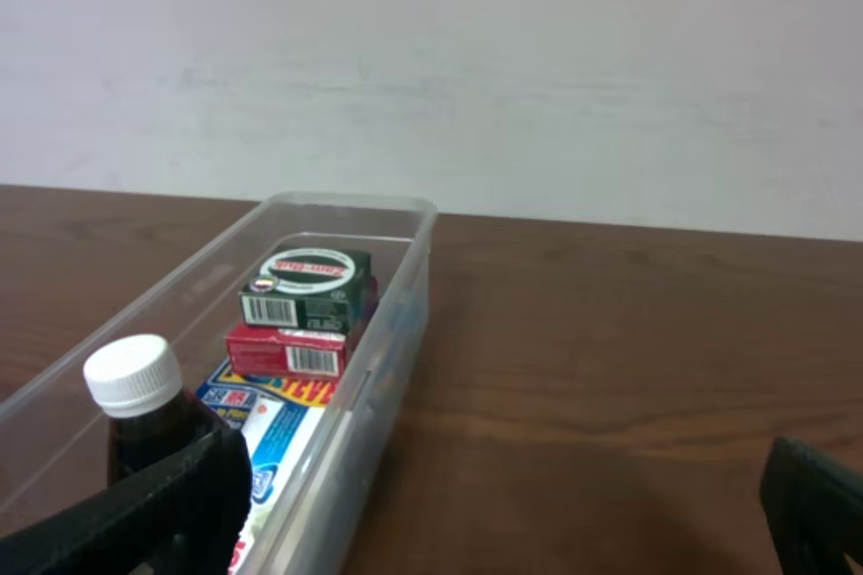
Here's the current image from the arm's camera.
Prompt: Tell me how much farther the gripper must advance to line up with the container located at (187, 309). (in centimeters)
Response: 19.4 cm forward.

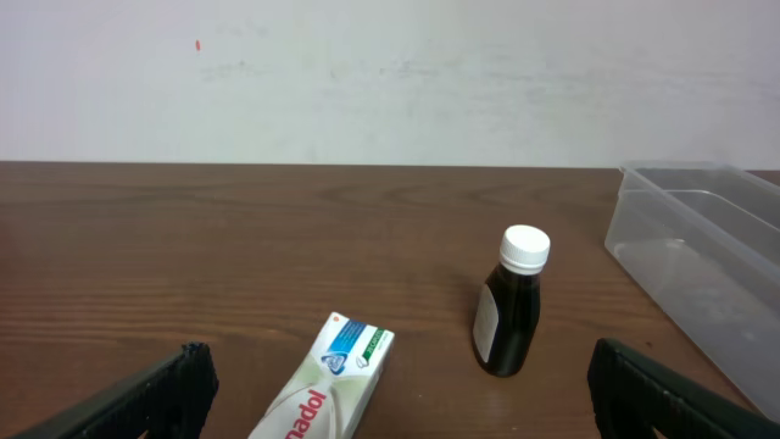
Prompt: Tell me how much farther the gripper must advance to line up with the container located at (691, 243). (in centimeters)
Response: 21.1 cm forward.

